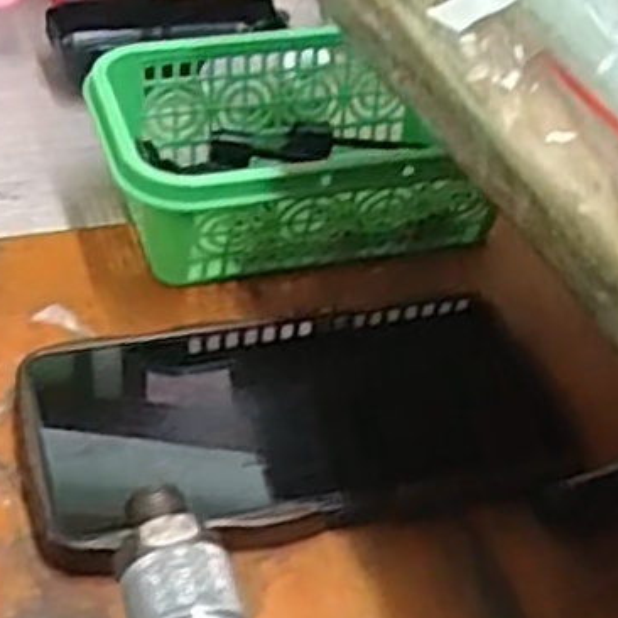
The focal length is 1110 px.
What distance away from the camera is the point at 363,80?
1.492 feet

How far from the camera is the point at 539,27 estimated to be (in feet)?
0.900

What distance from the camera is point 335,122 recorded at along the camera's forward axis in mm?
461

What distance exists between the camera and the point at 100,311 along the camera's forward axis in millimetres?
387

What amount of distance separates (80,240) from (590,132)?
22.1 centimetres

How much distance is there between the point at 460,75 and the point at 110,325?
0.161m

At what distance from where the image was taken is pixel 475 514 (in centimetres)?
34.1

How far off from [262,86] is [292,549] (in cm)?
19.4

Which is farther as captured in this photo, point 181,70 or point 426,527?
point 181,70

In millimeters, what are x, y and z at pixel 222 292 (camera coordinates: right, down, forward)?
(-32, -6, 404)

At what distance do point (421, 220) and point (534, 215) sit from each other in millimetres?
168

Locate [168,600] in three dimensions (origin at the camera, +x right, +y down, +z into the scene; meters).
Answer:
(-0.029, 0.058, 0.227)

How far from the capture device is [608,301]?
0.746 ft

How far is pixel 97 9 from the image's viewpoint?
1.648 feet

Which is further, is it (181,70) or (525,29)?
(181,70)

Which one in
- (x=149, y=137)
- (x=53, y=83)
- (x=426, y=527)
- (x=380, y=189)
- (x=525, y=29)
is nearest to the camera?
(x=525, y=29)

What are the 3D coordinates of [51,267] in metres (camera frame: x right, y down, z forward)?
(-0.095, -0.015, 0.401)

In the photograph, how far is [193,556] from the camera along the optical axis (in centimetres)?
23.4

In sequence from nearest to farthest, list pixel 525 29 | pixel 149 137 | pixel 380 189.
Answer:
pixel 525 29
pixel 380 189
pixel 149 137

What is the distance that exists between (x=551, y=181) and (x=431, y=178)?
151 mm

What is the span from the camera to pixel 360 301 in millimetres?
414

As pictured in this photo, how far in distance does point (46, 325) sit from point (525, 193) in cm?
18.9
